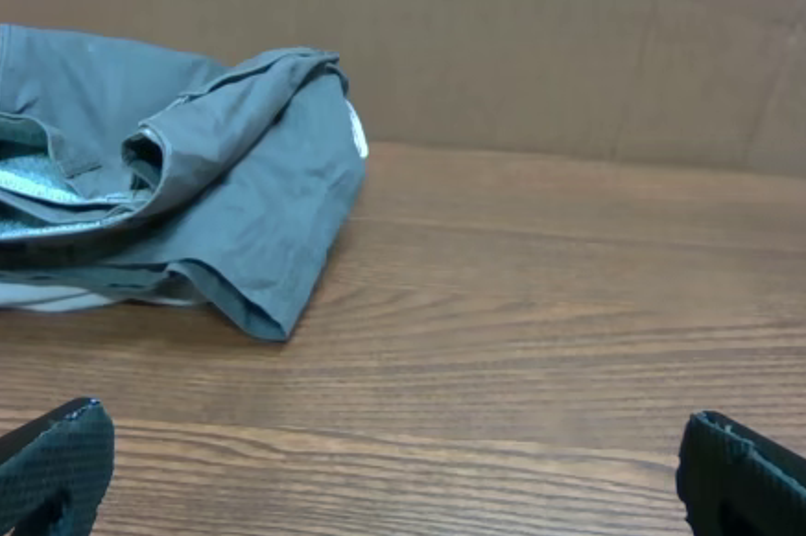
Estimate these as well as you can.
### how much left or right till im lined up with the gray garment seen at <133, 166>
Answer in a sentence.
The off-center distance of the gray garment seen at <133, 166> from the gripper centerline is 137 mm left.

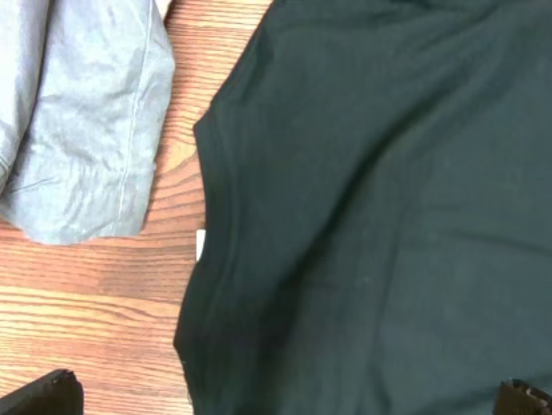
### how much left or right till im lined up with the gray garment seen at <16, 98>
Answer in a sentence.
The off-center distance of the gray garment seen at <16, 98> from the gripper centerline is 144 mm left.

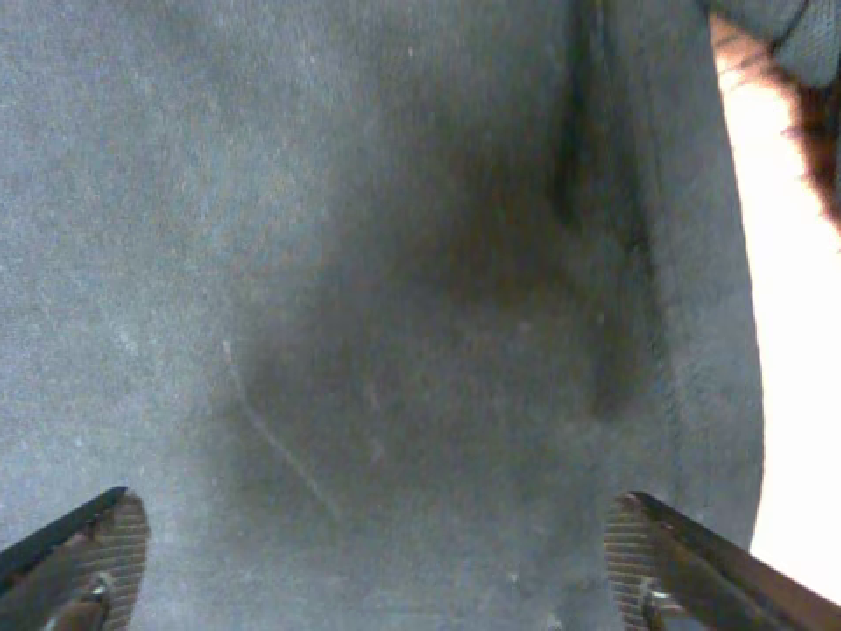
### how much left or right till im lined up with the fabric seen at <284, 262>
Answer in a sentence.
The off-center distance of the fabric seen at <284, 262> from the gripper centerline is 20 mm left.

